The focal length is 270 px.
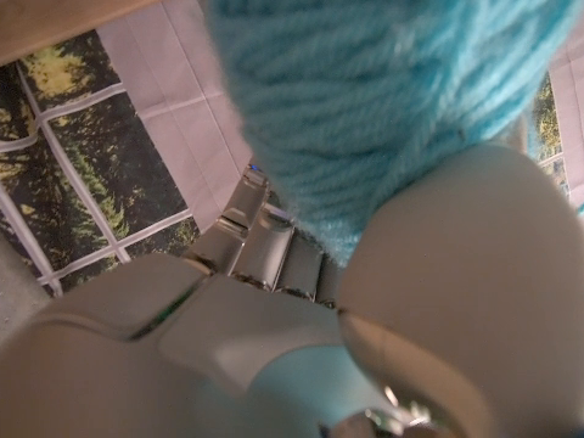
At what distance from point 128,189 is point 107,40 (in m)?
0.20

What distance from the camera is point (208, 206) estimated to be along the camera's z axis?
1.656 feet

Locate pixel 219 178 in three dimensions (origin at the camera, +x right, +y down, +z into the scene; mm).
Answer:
(-121, -65, 496)

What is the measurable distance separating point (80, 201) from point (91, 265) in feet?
0.33

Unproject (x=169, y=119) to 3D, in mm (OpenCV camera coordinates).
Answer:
(-194, -148, 477)

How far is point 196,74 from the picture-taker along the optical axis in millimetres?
468

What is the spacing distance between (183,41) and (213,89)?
7.4cm

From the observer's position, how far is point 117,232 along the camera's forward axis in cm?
49.5

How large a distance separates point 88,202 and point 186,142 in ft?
0.58

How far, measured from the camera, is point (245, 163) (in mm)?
492

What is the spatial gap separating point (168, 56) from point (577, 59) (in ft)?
2.47

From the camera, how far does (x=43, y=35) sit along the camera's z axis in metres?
0.43

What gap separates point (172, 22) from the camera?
17.95 inches

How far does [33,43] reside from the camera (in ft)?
1.43

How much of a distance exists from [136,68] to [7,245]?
33.8 cm

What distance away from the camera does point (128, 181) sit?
19.13 inches

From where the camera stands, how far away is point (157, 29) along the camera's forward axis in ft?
1.50

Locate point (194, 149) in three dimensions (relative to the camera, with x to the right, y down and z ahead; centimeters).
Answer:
(-16.0, -10.8, 48.7)
